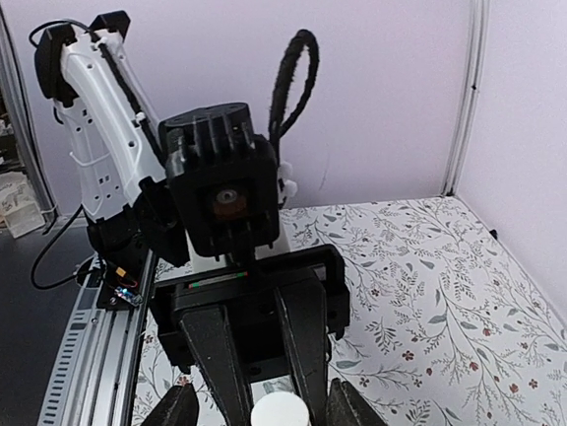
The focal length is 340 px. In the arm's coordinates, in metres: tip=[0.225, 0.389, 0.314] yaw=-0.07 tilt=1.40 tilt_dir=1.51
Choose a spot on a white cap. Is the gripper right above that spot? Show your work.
White cap: pixel (279, 416)
Going straight down, the gripper lands at: (262, 425)
Offset right in the picture ≈ 0.006 m
Offset up in the picture ≈ -0.010 m (as if seen from straight overhead; perspective puts the point's pixel above the landing spot)
Picture right, in the arm's axes = (cos(yaw), sin(yaw)) = (cos(-0.07), sin(-0.07)) = (0.998, -0.070)
Picture up, in the arm's axes = (-sin(yaw), cos(yaw)) = (0.070, 0.998)
Move = offset right × picture right + offset up × picture up = 0.006 × (0.998, -0.070) + (-0.010) × (0.070, 0.998) = (0.005, -0.010) m
Target = tip + move = (0.225, 0.389) + (0.005, -0.010) = (0.230, 0.379) m
Length of the move = √(0.005² + (-0.010)²) = 0.011 m
Lined up (within 0.02 m)? 0.011 < 0.02, so yes
